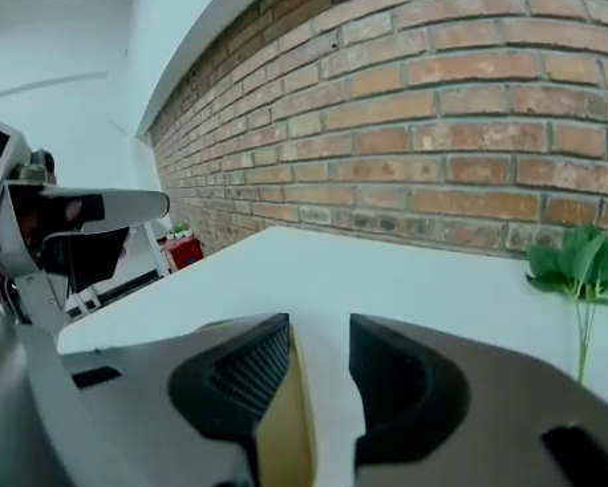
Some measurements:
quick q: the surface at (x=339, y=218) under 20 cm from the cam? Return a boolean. false
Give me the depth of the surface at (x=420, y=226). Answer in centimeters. about 35.3 cm
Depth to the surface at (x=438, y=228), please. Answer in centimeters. about 33.1 cm
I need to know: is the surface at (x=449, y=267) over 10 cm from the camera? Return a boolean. true
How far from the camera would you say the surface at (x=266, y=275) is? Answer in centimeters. about 37.3 cm
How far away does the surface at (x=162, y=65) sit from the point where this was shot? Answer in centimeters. about 54.8 cm
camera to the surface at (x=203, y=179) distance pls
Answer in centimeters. about 89.7 cm
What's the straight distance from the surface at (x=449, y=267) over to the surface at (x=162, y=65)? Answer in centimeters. about 116.6 cm
